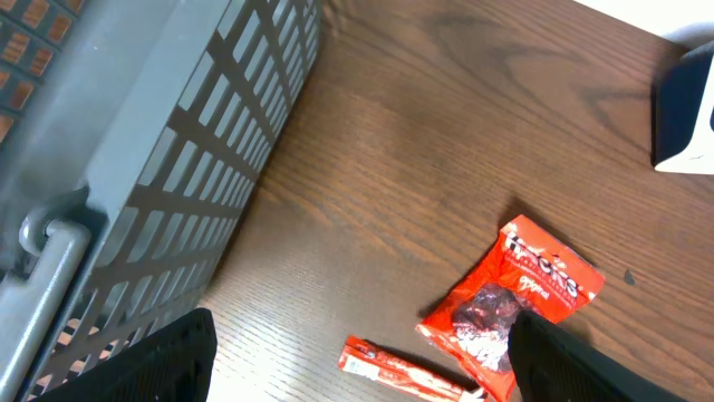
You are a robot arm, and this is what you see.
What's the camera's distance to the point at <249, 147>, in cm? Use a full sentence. Seen from the camera, the point at <249, 147> lies at a depth of 26.7 centimetres.
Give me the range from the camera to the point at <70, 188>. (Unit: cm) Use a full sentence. The estimated depth of the point at <70, 188> from the camera is 36.2 centimetres.
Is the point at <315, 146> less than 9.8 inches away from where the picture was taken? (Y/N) N
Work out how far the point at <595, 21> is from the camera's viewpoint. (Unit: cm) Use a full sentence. From the lens, the point at <595, 21> is about 41.4 centimetres away.
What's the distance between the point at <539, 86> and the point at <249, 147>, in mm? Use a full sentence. In the real scene, the point at <539, 86> and the point at <249, 147> are separated by 326 millimetres, point to point.
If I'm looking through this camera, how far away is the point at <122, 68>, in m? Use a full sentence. From where the picture was taken, the point at <122, 68> is about 0.379 metres away.
